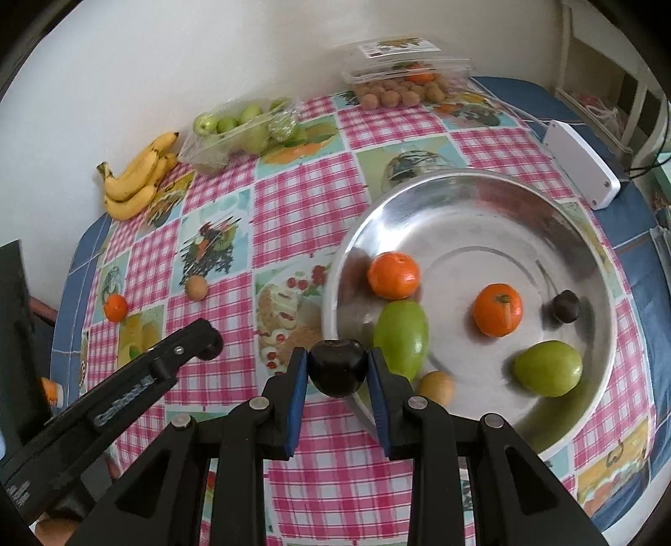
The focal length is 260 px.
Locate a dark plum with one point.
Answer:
[565, 306]

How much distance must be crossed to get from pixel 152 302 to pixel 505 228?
390 mm

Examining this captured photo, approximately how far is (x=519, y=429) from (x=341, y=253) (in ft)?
0.601

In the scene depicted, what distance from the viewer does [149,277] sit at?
0.922 ft

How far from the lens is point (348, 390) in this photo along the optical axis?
0.115 m

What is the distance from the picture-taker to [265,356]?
7.85 inches

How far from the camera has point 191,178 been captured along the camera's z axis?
348mm

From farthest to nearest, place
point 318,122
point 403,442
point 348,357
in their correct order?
1. point 318,122
2. point 348,357
3. point 403,442

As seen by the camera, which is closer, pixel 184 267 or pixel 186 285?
pixel 186 285

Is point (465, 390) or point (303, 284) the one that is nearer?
point (465, 390)

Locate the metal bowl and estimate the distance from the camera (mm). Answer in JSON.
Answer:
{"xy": [474, 185], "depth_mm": 183}

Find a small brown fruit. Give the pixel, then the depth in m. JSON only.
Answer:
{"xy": [437, 387], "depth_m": 0.142}

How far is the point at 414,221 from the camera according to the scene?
0.201m

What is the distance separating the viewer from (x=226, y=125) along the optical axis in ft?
1.066

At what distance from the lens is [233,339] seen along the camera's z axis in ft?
0.697

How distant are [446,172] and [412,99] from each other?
0.611 ft

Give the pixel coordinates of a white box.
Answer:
(580, 169)

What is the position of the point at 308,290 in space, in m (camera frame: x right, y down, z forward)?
(-0.022, 0.002, 0.212)

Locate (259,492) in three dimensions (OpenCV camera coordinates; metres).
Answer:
(-0.018, 0.050, 0.046)

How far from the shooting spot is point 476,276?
0.593 feet

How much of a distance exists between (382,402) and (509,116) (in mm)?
386
